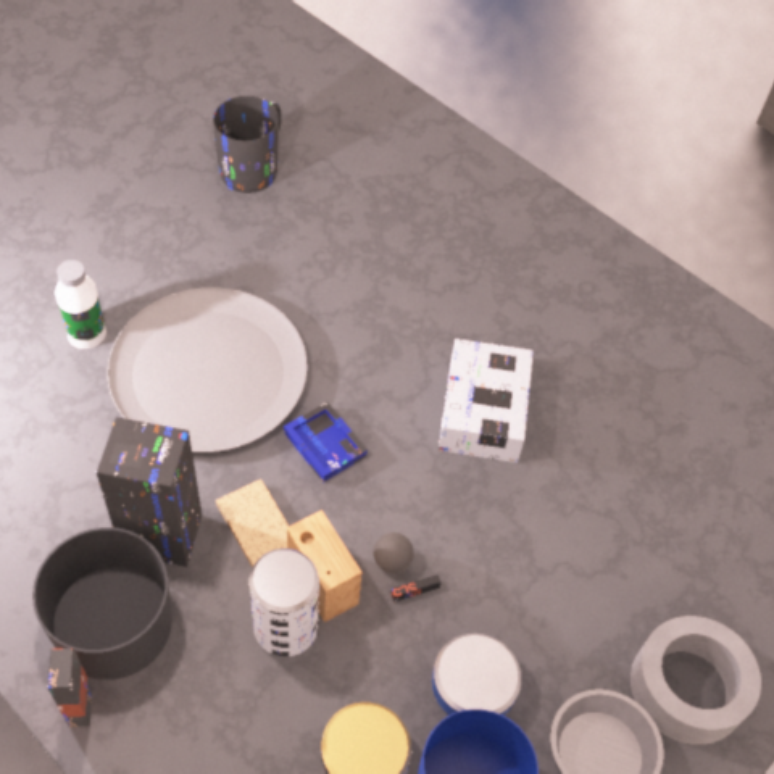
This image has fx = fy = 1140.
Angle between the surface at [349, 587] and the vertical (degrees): 1 degree
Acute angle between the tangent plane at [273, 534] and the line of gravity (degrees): 90 degrees
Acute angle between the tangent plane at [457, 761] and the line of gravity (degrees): 90 degrees
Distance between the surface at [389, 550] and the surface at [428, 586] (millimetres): 55 mm
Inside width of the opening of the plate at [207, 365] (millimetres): 232 mm
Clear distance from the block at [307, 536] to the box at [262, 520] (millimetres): 7 mm
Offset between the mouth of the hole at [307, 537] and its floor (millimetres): 13 mm
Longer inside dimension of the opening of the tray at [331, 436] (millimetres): 64 mm
